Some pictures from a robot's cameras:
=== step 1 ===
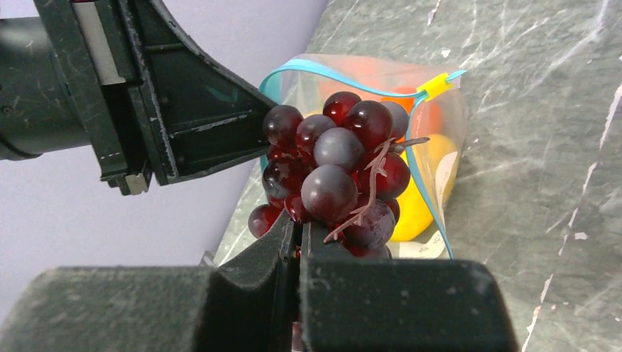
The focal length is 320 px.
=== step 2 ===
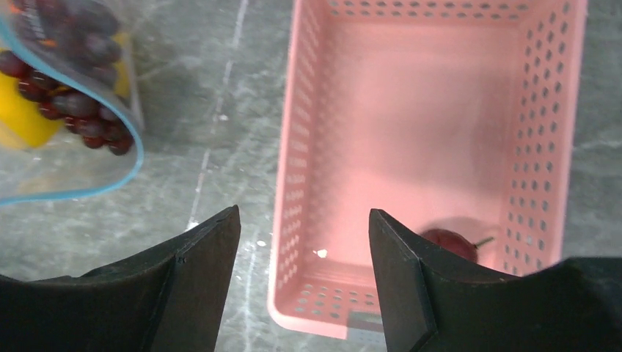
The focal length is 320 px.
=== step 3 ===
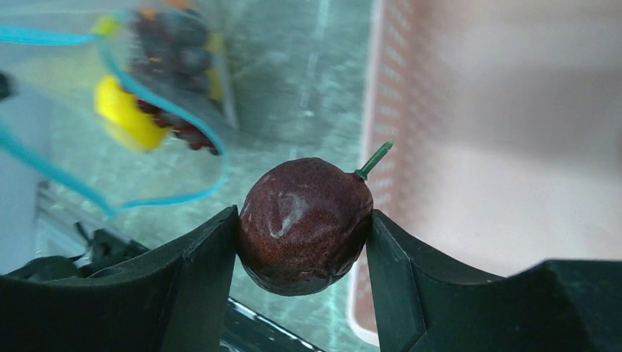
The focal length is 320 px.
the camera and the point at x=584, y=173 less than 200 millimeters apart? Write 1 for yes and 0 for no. 0
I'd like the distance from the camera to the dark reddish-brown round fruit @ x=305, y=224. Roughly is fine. 115 millimeters
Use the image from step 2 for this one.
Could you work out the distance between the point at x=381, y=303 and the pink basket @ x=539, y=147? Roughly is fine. 217 millimeters
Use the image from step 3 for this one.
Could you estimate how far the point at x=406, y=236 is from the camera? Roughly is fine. 103 millimeters
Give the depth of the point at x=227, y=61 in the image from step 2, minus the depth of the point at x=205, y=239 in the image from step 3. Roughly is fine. 246 millimeters
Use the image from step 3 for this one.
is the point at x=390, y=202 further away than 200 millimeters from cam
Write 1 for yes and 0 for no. 1
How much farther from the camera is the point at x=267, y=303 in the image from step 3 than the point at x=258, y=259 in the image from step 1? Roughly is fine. 308 millimeters
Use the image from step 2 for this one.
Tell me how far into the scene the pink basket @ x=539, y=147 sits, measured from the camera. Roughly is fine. 254 millimeters
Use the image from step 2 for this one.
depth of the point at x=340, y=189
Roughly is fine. 328 millimeters
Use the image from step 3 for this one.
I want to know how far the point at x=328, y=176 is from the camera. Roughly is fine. 126 millimeters
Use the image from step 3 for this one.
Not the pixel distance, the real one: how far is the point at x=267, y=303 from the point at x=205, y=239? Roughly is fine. 324 millimeters
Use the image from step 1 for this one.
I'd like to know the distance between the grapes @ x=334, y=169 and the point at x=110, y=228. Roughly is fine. 544 millimeters
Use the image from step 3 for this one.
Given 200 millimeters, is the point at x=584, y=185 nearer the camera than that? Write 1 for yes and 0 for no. 0
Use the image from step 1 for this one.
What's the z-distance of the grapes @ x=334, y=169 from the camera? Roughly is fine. 113 millimeters
